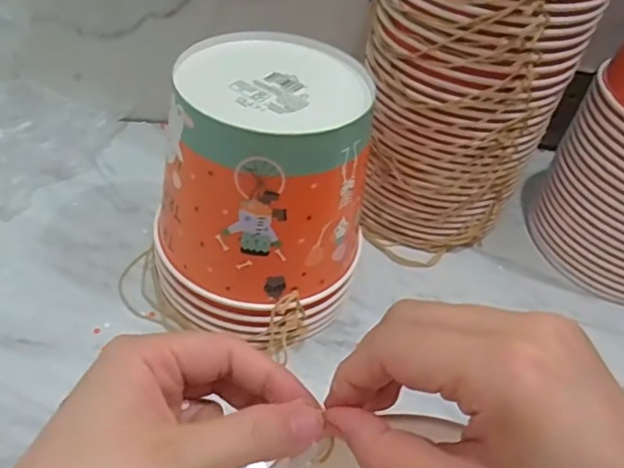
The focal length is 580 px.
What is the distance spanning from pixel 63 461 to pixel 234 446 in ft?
0.191

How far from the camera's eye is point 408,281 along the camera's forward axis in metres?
0.505

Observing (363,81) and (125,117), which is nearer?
(363,81)

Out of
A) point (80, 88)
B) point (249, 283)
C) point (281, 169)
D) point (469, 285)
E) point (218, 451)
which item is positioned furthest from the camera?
point (80, 88)

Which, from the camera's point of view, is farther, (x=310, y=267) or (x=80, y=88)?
(x=80, y=88)

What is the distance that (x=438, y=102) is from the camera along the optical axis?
1.475 ft

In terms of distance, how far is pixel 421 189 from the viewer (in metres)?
0.503

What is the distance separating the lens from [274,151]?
33.4cm

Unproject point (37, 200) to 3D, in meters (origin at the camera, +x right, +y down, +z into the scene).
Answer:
(-0.251, -0.031, 0.516)

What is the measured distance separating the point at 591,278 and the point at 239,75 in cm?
35.8

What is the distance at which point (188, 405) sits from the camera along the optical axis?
0.842 feet

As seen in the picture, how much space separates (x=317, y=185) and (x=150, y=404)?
0.181 meters

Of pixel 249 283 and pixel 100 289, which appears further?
pixel 100 289

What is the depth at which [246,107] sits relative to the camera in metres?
0.358

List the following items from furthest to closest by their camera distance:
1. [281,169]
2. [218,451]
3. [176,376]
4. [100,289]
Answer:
[100,289] > [281,169] > [176,376] > [218,451]

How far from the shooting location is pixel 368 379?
0.219 metres

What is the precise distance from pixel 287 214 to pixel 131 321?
0.537ft

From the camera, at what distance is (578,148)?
0.527 metres

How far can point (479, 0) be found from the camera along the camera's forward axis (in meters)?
0.394

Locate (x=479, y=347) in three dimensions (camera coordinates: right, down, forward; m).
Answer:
(0.053, 0.036, 0.190)

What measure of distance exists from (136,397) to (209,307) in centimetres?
20.4

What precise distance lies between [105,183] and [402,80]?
0.290 metres

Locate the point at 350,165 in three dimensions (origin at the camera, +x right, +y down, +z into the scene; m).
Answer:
(0.024, -0.043, 0.368)
